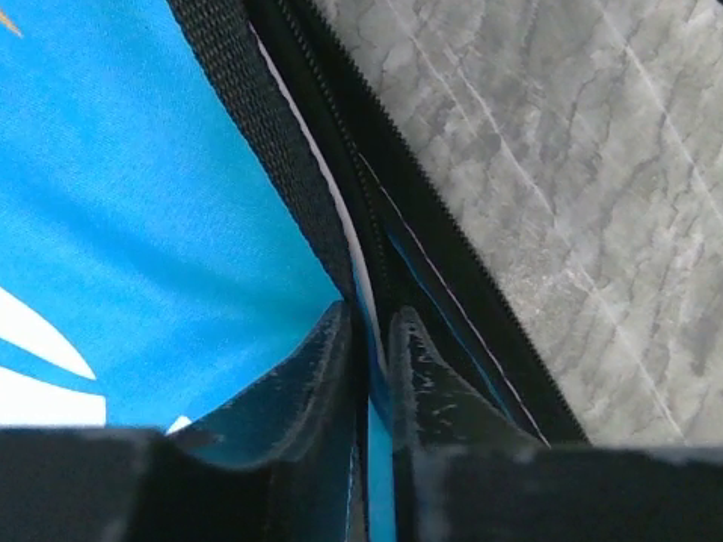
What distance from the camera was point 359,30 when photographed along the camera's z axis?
140mm

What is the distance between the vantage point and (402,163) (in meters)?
0.147

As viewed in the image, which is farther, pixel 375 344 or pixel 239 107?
pixel 239 107

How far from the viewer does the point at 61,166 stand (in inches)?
5.62

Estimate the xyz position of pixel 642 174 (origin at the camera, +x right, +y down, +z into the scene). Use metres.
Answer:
(0.066, -0.023, 0.149)

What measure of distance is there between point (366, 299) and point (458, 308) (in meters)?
0.025

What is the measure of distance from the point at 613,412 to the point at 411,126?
92mm

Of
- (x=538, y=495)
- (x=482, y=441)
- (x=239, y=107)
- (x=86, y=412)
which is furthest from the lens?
(x=86, y=412)

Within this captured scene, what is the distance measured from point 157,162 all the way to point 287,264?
0.036 m

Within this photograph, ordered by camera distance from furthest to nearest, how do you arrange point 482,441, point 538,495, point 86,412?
point 86,412, point 482,441, point 538,495

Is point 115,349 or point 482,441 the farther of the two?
point 115,349

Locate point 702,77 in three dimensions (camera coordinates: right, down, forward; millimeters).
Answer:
(78, -44, 141)

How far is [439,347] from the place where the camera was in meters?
0.162

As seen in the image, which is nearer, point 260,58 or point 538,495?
point 538,495

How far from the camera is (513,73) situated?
142mm

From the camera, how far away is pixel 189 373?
158mm

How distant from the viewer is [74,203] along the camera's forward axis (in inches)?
5.71

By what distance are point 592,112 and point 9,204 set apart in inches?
5.15

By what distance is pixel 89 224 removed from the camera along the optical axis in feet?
0.480

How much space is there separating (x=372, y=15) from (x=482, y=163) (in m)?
0.041

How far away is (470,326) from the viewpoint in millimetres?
160

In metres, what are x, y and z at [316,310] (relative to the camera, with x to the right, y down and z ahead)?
(-0.010, 0.009, 0.154)

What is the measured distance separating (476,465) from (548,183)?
0.414ft
